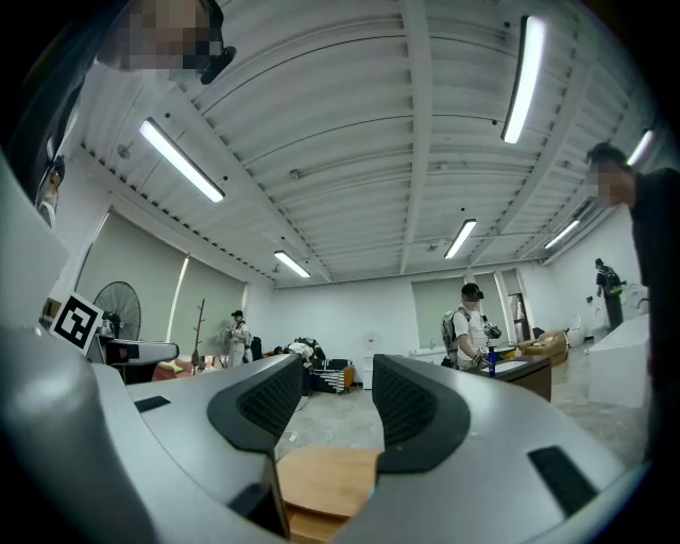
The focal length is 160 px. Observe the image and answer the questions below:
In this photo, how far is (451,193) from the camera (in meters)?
1.732

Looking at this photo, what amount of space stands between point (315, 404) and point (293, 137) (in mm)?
3533

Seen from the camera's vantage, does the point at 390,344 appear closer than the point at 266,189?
No

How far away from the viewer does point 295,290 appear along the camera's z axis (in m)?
4.509

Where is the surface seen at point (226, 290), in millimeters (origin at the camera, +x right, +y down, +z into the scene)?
(-2512, 354, 3246)

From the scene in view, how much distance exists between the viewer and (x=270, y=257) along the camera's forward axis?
10.978 feet

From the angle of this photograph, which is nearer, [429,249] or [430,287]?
[429,249]

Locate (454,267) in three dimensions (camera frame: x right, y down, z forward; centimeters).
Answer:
(287.5, -19.3, 342.1)

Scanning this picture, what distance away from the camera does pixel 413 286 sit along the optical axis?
3759 millimetres

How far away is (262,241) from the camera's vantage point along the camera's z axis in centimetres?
276.0

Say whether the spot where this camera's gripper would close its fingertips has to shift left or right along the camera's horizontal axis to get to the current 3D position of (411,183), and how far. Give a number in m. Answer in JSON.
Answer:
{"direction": "right", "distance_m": 0.877}

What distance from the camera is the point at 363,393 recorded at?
2692mm

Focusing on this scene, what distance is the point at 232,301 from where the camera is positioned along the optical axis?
335.1cm

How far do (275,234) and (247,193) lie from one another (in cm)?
99.7

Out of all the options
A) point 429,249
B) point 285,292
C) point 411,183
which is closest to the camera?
point 411,183

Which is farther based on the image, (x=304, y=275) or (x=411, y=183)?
(x=304, y=275)

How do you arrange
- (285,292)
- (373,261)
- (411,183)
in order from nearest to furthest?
(411,183) < (373,261) < (285,292)

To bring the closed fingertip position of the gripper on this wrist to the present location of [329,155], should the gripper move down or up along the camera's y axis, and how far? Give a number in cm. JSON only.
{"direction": "up", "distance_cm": 126.0}

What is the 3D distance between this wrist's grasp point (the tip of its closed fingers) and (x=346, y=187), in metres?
2.000

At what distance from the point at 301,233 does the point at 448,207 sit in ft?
7.663

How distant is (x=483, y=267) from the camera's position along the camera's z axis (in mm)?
3361

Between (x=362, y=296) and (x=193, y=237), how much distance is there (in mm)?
3858

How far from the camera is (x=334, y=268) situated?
3.903 metres

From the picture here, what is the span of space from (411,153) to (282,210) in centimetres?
175.0

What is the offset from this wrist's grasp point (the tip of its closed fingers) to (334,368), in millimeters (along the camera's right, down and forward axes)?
(-54, 2081, 3271)

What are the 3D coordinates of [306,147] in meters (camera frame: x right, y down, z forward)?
(-0.294, -1.244, 1.303)

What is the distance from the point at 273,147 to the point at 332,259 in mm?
2453
